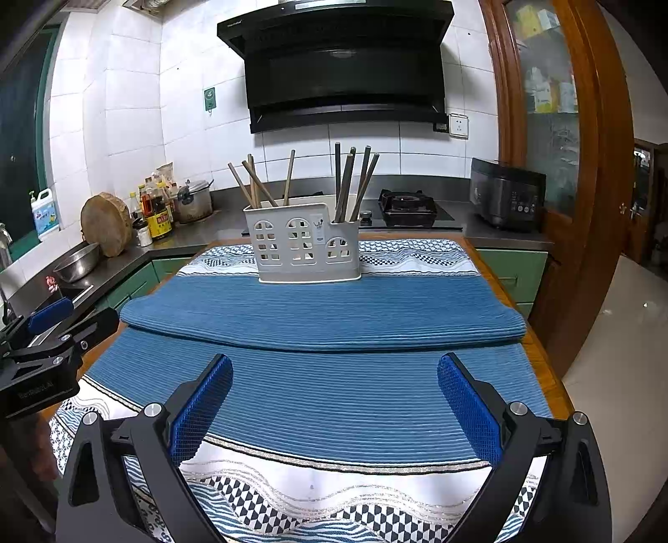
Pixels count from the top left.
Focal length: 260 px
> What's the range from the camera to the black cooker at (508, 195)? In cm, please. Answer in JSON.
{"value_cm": 66.7}
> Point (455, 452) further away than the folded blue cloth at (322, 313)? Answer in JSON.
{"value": false}
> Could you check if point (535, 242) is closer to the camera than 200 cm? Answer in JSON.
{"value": true}
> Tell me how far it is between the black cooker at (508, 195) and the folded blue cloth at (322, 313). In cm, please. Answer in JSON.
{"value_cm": 74.1}
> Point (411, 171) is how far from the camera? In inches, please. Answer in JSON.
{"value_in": 43.2}
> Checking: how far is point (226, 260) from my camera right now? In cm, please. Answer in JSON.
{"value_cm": 58.2}
